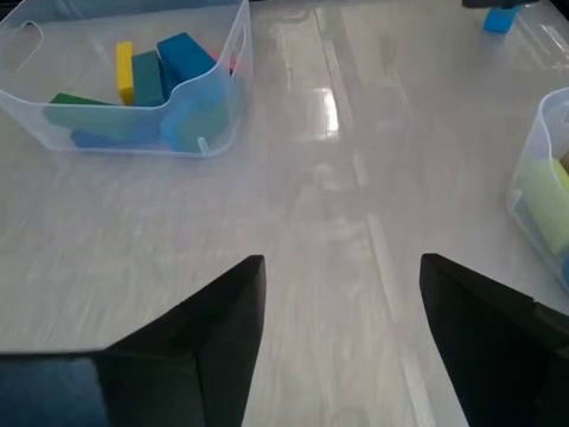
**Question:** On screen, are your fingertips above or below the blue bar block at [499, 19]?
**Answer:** The fingertips appear below the blue bar block at [499, 19] in the camera image.

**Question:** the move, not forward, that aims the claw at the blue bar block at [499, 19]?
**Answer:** Correction is 19.6 centimeters to the right and 10.6 centimeters up.

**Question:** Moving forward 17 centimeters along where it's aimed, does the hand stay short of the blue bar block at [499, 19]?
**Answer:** yes

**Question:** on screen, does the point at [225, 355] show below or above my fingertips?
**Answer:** The point at [225, 355] appears below the fingertips in the photo.

